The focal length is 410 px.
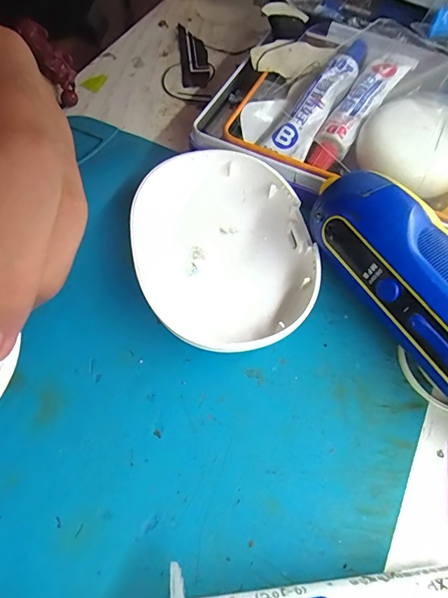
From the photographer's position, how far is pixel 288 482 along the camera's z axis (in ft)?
0.401

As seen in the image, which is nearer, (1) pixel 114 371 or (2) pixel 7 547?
(2) pixel 7 547

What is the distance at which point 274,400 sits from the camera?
13.5cm

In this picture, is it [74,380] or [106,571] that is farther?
[74,380]

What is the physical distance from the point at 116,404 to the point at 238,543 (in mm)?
55

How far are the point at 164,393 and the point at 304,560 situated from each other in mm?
62

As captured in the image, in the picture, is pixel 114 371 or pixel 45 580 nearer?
pixel 45 580

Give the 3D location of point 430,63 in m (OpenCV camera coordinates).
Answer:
(0.100, -0.115, 0.197)

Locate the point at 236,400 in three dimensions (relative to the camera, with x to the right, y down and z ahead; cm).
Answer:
(0.4, 3.4, 13.4)

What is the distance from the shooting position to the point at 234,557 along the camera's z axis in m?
0.112

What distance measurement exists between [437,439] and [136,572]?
0.099 metres

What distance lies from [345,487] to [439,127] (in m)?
0.147

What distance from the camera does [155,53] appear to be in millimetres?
228

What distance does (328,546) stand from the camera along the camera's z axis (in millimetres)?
114

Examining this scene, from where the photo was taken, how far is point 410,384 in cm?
13.9

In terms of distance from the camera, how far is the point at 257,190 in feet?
0.559

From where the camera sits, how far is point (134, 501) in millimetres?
118

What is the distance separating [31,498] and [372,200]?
138 mm

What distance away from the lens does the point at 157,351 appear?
13.8cm

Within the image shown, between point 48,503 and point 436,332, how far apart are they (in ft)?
0.400

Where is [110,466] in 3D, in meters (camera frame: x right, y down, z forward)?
(-0.034, 0.051, 0.123)
